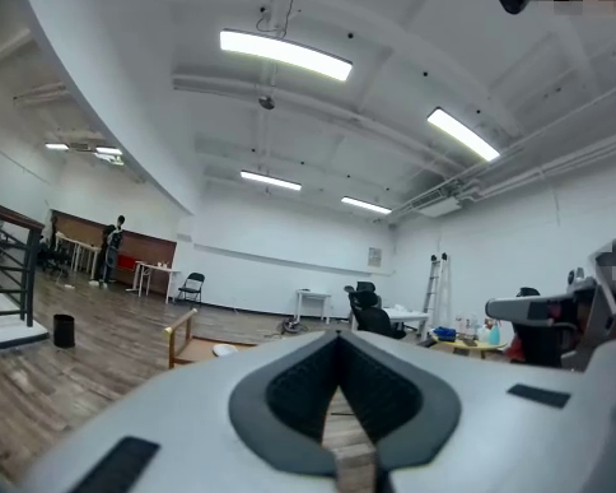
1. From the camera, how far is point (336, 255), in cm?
532.7 centimeters
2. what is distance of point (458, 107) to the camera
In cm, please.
186.8 centimeters
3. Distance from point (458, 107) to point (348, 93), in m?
1.670 meters
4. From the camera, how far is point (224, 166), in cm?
426.7 centimeters
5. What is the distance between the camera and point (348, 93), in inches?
88.4 inches
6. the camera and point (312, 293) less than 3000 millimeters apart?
No
